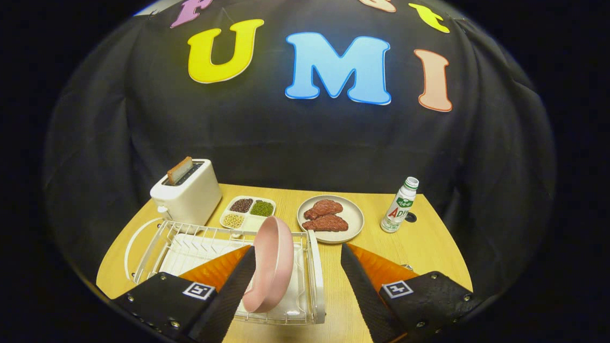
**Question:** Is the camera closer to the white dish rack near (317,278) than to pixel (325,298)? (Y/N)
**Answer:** Y.

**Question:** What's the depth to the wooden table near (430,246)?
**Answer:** Roughly 15.2 inches.

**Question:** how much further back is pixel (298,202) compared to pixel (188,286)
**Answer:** Roughly 20.9 inches.

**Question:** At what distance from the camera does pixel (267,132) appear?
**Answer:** Roughly 23.0 inches.

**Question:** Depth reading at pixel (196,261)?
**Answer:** Roughly 12.5 inches.

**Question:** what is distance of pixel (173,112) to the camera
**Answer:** Roughly 20.8 inches.

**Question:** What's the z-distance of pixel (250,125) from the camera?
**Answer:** Roughly 22.6 inches.

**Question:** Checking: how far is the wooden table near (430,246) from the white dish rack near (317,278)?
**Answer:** Roughly 16.1 inches.

